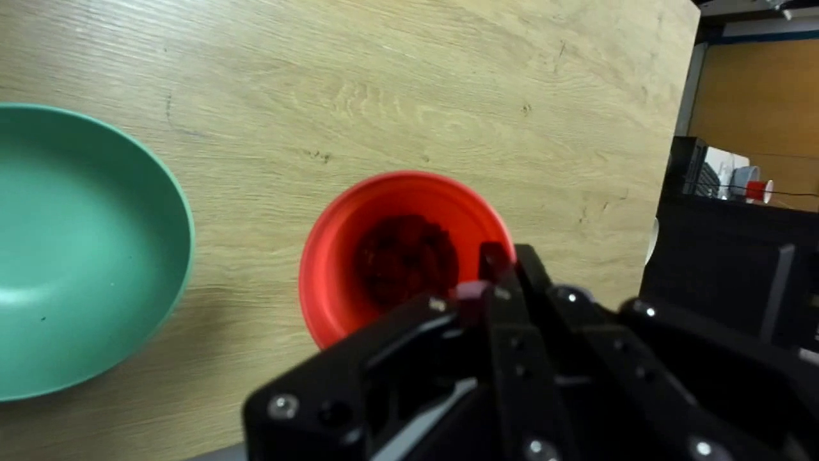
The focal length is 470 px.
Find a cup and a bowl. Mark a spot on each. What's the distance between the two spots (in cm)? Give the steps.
Cup: pixel (332, 268), depth ~ 18.5 cm
Bowl: pixel (70, 256), depth ~ 28.3 cm
Difference across the image ~ 17.4 cm
Depth difference = 28.3 - 18.5 = 9.8 cm
Total distance = sqrt(difference across the image**2 + depth difference**2) = sqrt(17.4**2 + 9.8**2) = 20.0 cm
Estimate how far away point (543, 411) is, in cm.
7.8
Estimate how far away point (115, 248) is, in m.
0.292
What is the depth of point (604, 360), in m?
0.094
